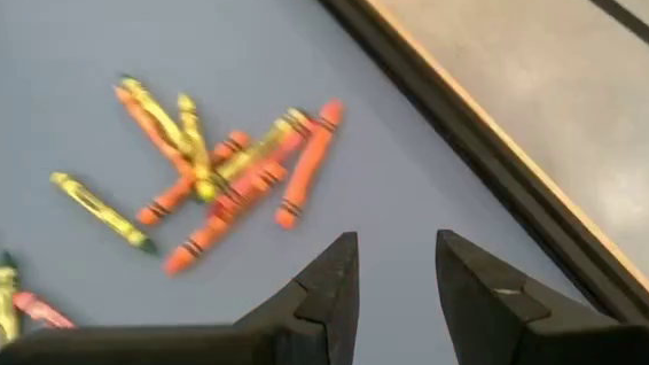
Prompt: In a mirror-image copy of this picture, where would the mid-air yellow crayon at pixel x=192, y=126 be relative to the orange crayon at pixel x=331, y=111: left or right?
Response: Right.

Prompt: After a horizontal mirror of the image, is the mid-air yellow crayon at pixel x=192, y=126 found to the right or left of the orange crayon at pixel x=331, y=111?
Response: Right.

